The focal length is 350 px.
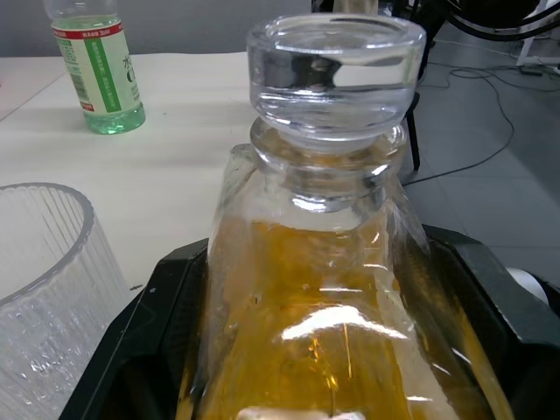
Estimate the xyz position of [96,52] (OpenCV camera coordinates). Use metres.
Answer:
(-0.174, -0.150, 0.325)

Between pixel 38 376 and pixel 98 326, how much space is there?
2.2 centimetres

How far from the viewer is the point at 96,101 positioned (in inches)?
13.73

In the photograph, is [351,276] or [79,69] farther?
[79,69]

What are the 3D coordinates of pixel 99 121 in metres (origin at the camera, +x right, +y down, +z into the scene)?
(-0.189, -0.094, 0.360)

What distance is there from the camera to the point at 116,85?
347mm

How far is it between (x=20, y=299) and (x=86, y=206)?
0.123 ft

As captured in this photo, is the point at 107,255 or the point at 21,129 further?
the point at 21,129

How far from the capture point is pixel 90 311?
0.387ft

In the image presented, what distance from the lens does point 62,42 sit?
32.2cm

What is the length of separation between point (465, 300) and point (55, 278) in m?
0.107

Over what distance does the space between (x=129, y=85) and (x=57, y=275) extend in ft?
1.019

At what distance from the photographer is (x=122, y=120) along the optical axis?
0.365m

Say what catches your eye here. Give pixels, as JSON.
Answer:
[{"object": "glass stopper", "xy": [332, 66]}]

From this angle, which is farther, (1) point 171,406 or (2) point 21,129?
(2) point 21,129

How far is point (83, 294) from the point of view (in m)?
0.113

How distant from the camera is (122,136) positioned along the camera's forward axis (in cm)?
35.8

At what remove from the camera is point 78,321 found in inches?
4.49
